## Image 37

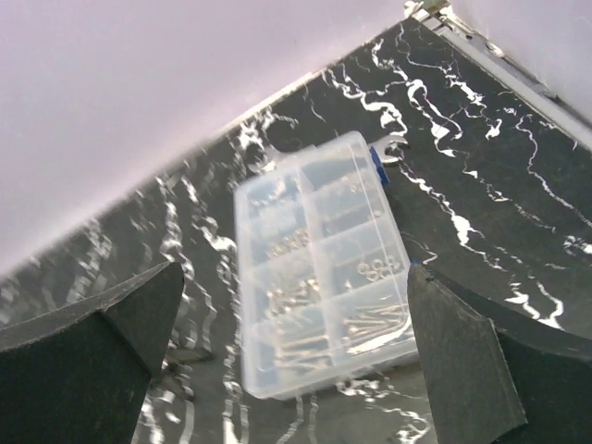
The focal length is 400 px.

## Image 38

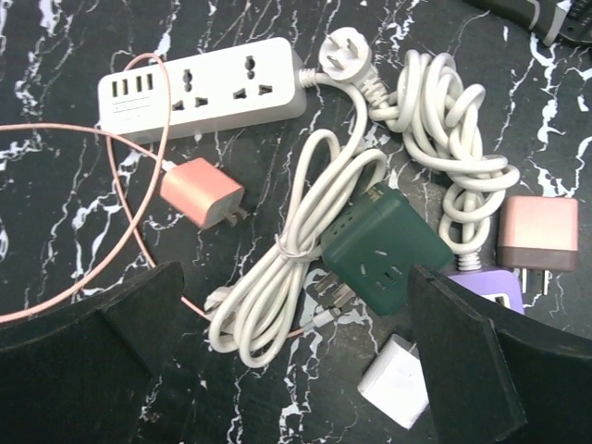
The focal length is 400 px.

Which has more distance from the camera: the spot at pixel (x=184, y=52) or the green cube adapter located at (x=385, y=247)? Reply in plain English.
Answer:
Comparing the green cube adapter located at (x=385, y=247) with the spot at pixel (x=184, y=52), the object at greater depth is the spot at pixel (x=184, y=52).
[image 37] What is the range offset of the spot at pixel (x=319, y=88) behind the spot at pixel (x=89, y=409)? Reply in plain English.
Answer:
The additional distance from the camera to the spot at pixel (x=319, y=88), beyond the spot at pixel (x=89, y=409), is 40.9 cm.
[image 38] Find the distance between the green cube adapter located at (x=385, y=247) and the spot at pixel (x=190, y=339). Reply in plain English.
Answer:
The vector from the green cube adapter located at (x=385, y=247) to the spot at pixel (x=190, y=339) has a length of 18.6 cm.
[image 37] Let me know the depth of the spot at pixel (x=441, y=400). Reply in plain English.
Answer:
The distance between the lens and the spot at pixel (x=441, y=400) is 10.9 cm.
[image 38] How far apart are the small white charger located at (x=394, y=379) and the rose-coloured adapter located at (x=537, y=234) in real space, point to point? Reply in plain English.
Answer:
The distance of the small white charger located at (x=394, y=379) from the rose-coloured adapter located at (x=537, y=234) is about 12.6 cm.
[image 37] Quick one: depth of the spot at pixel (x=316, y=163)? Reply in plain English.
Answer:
As far as I can tell, the spot at pixel (x=316, y=163) is 36.6 cm from the camera.
